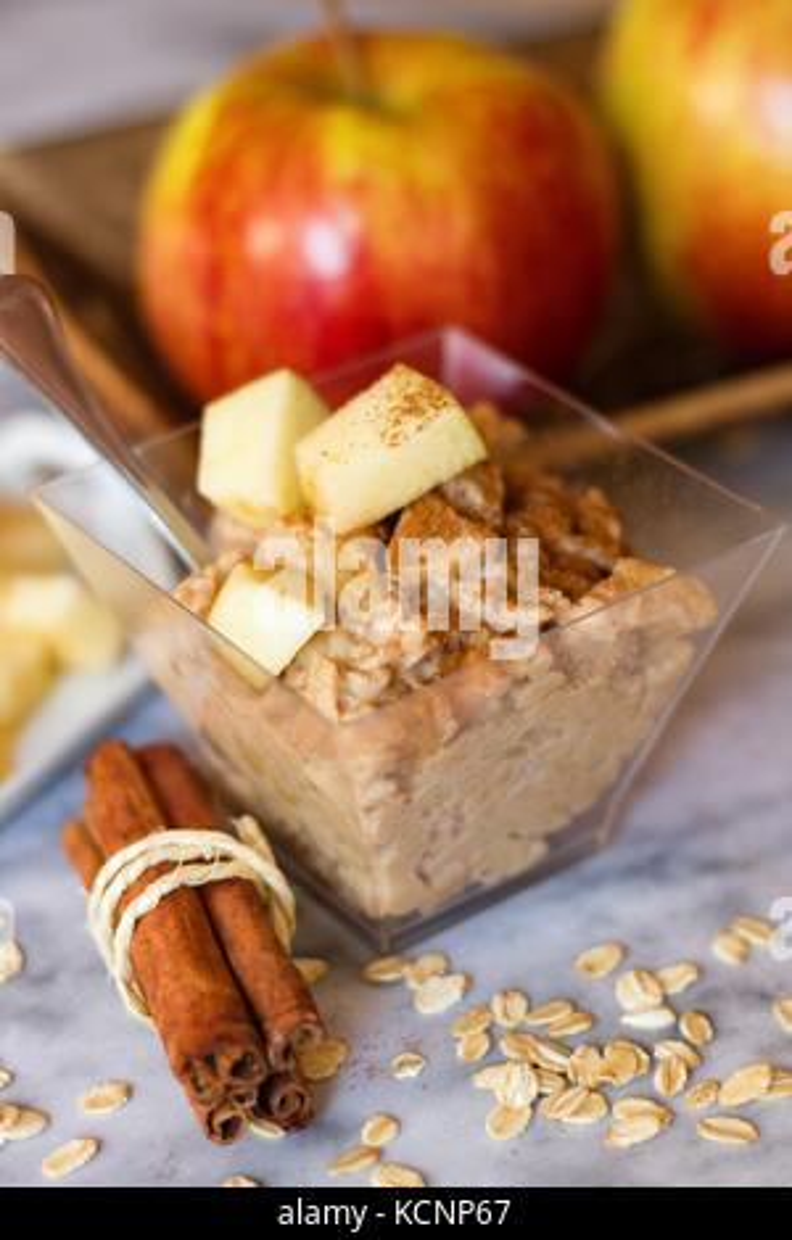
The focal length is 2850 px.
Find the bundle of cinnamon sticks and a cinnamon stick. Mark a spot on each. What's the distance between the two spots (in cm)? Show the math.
Bundle of cinnamon sticks: pixel (201, 948), depth ≈ 38.1 cm
Cinnamon stick: pixel (175, 959), depth ≈ 37.8 cm
Gap in the image plane ≈ 0.3 cm
Depth gap = 38.1 - 37.8 = 0.3 cm
Straight-line distance = √(gap in the image plane² + depth gap²) = √(0.3² + 0.3²) = 0.4 cm
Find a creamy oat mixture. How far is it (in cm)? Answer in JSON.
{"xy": [444, 711], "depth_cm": 37.5}
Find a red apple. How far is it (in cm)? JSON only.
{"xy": [373, 209], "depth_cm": 46.7}
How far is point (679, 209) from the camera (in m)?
0.51
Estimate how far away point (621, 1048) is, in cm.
38.6
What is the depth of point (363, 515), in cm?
39.2
